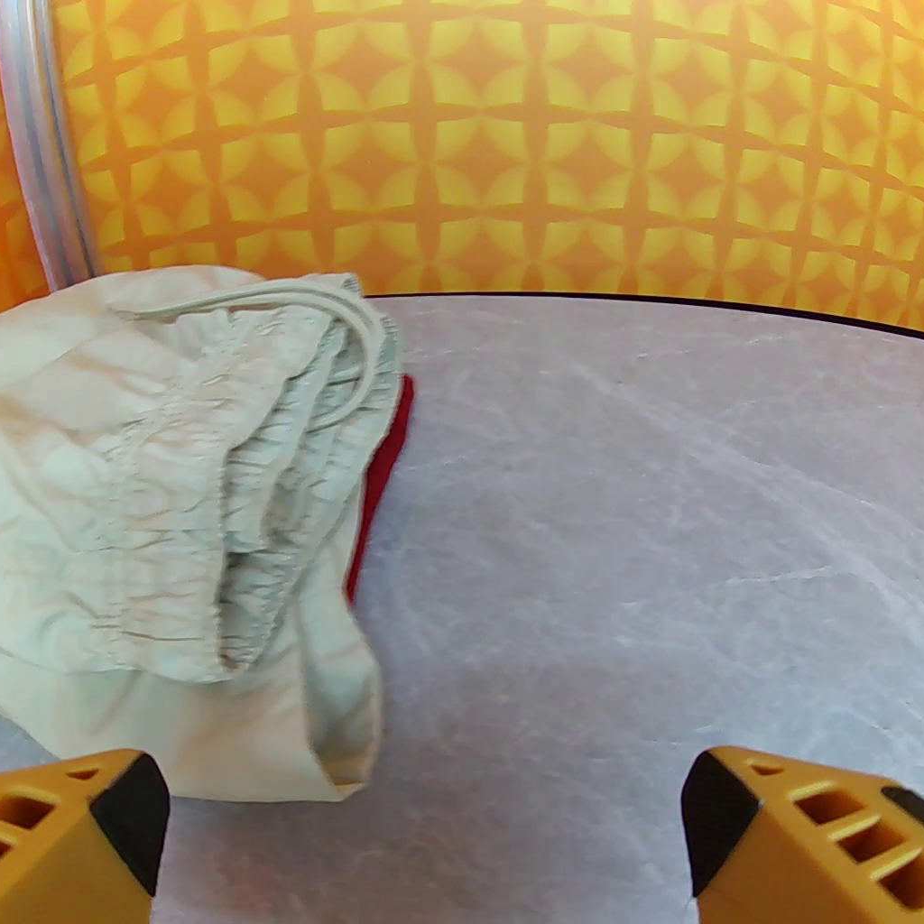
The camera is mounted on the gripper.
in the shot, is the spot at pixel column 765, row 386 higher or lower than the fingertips higher
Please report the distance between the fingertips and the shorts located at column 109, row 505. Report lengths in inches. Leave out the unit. 4.9
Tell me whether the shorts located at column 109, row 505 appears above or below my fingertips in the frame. above
